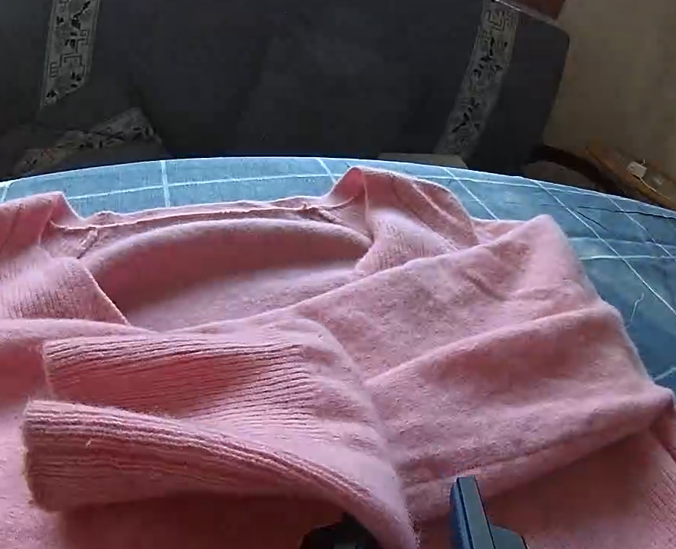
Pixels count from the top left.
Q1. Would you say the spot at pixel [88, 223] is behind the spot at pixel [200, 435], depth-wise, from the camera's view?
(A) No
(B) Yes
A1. (B) Yes

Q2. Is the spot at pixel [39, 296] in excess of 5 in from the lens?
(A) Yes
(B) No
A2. (A) Yes

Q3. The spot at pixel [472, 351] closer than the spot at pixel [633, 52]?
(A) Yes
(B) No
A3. (A) Yes

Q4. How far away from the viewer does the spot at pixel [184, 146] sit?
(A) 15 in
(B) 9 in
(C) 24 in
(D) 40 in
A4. (D) 40 in

